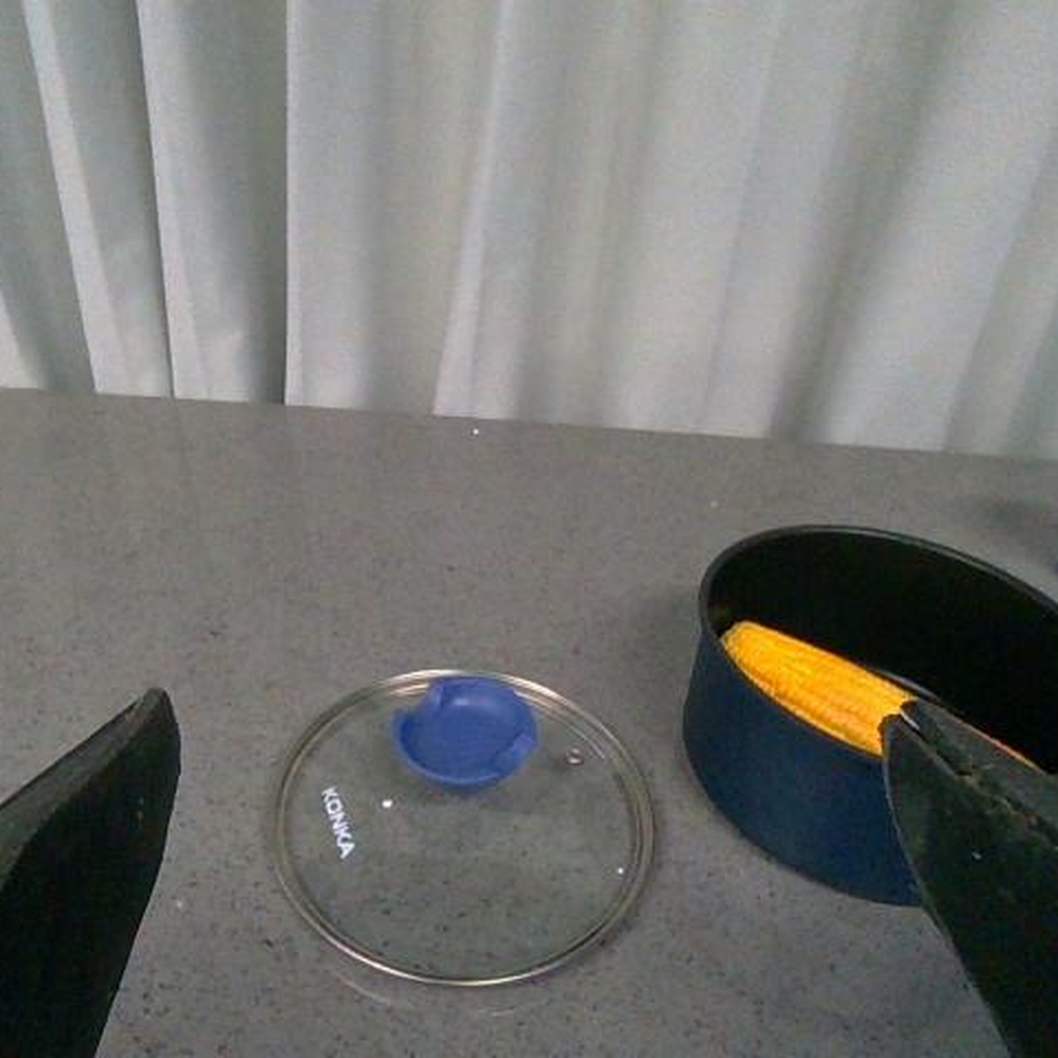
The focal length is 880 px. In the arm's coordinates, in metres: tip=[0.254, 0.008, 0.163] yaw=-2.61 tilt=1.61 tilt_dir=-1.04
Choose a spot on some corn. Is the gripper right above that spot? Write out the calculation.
Corn: pixel (836, 695)
Spot straight below the gripper: below the picture
Offset right in the picture ~ 0.164 m
Offset up in the picture ~ 0.217 m
Picture right, in the arm's axes = (cos(yaw), sin(yaw)) = (cos(-2.61), sin(-2.61)) = (-0.862, -0.507)
Picture up, in the arm's axes = (-sin(yaw), cos(yaw)) = (0.507, -0.862)
Move = offset right * picture right + offset up * picture up = 0.164 * (-0.862, -0.507) + 0.217 * (0.507, -0.862) = (-0.031, -0.270) m
New position = tip + move = (0.254, 0.008) + (-0.031, -0.270) = (0.223, -0.262) m
Distance to move = sqrt((-0.031)**2 + (-0.270)**2) = 0.272 m
Lined up (within 0.02 m)? 0.272 >= 0.02, so no
